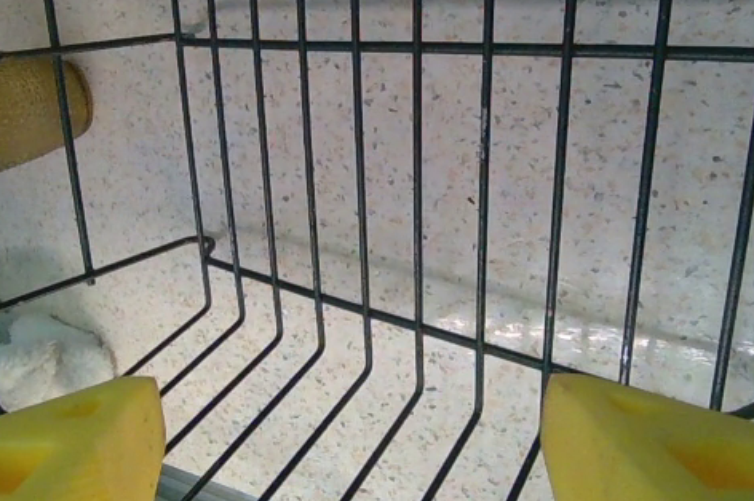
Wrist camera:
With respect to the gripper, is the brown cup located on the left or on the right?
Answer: I'd say left.
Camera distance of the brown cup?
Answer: Around 33.1 cm.
